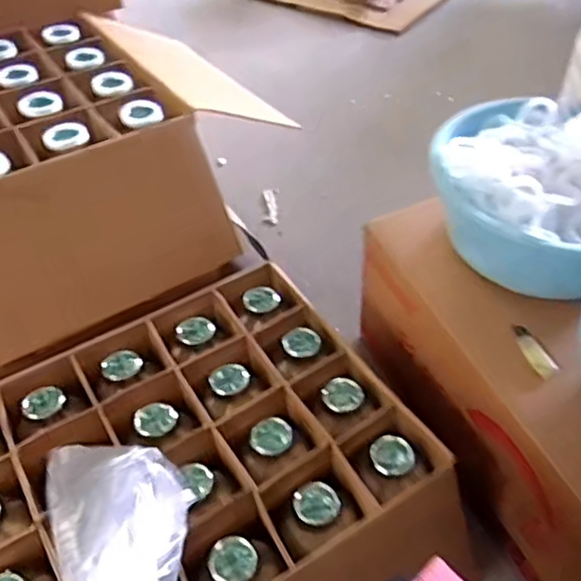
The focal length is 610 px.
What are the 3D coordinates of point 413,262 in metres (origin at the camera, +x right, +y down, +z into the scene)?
(0.179, -0.039, 0.870)

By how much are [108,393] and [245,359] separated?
0.642 ft

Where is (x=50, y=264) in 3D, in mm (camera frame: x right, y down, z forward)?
(-332, -34, 887)

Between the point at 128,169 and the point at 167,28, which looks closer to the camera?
the point at 128,169

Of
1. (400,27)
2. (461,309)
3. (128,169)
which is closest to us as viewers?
(461,309)

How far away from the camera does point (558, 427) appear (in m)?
0.696

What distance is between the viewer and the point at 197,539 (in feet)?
2.317

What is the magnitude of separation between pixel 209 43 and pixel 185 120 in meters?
1.653

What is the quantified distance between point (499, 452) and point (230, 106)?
2.467ft

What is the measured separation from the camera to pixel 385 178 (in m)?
1.954

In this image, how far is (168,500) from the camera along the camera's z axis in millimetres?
450

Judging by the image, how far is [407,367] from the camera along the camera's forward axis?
3.234ft

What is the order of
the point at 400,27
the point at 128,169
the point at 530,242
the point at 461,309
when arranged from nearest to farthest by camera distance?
the point at 530,242 → the point at 461,309 → the point at 128,169 → the point at 400,27

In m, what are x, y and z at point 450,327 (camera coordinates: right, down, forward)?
(0.220, 0.051, 0.816)

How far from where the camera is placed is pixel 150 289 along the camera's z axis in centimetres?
95.5

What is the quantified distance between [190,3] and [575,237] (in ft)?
6.820

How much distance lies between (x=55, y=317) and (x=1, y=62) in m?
0.511

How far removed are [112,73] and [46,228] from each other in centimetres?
32.4

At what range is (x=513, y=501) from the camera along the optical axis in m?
0.769

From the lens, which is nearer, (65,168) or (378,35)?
(65,168)

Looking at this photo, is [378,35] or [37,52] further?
[378,35]

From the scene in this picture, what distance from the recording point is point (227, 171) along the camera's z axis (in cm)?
166.5

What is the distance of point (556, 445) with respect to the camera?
674 mm
